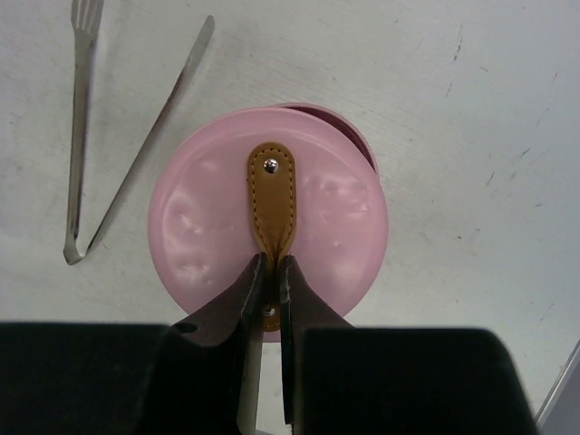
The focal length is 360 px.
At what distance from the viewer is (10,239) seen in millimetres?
366

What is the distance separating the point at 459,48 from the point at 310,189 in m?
0.300

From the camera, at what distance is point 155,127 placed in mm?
350

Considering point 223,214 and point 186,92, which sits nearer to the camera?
point 223,214

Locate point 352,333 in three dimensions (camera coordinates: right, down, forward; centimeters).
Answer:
(0.6, 1.1, 3.4)

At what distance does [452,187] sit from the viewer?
14.70 inches

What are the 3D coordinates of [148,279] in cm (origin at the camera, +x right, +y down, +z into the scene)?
(-15.3, 6.1, 38.0)

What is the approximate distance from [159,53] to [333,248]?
291 mm

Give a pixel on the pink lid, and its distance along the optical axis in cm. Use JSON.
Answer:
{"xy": [209, 227], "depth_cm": 15.0}

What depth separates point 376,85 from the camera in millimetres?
350

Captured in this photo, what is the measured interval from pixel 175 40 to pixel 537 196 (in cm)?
40.6

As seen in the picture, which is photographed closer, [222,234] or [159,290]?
[222,234]

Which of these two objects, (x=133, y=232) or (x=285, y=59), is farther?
(x=133, y=232)

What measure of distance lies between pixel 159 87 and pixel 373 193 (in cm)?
27.9

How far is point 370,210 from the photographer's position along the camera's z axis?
0.494ft

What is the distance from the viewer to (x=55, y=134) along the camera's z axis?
0.348 meters

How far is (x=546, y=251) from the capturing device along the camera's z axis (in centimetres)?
39.2

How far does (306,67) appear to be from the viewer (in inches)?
13.57
